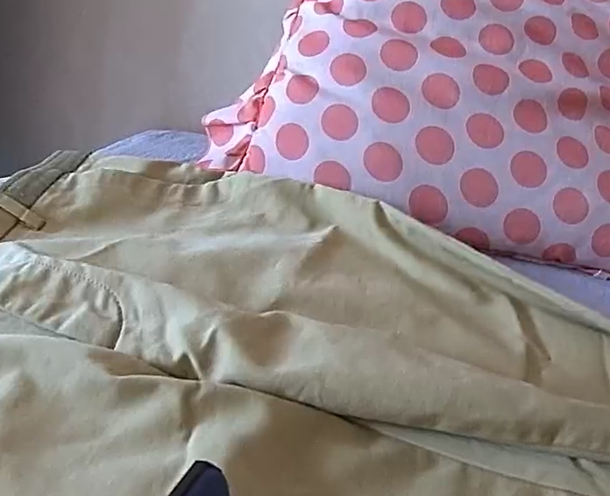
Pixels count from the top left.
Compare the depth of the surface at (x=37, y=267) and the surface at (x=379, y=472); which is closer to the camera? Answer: the surface at (x=379, y=472)
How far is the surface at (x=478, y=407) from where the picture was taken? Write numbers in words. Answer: twenty centimetres
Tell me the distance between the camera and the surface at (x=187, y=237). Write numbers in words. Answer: thirty-four centimetres
